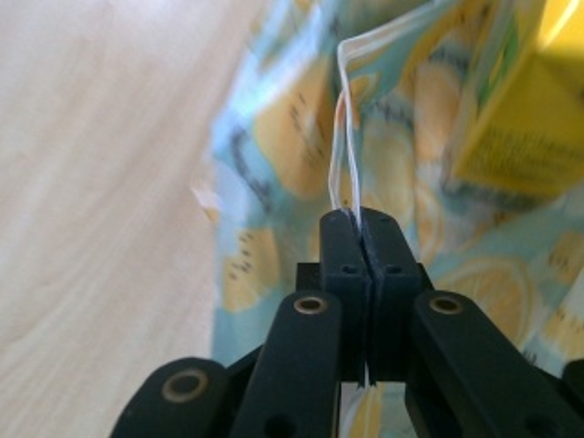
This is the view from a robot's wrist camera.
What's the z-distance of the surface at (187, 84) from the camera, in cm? 20.8 cm.
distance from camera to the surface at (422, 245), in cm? 17.0 cm.
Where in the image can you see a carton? (555, 101)
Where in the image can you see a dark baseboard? Dark baseboard not visible.
